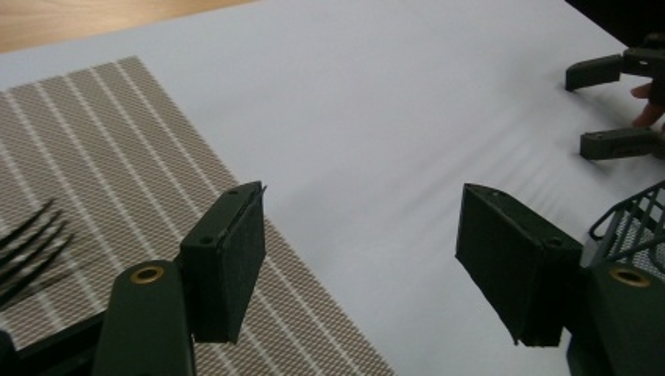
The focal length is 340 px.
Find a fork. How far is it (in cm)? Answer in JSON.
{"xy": [35, 237], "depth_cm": 13.6}
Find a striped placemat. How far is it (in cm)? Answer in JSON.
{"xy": [104, 151], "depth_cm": 16.3}
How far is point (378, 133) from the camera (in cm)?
21.9
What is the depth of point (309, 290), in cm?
15.6
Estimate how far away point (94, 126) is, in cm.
16.8
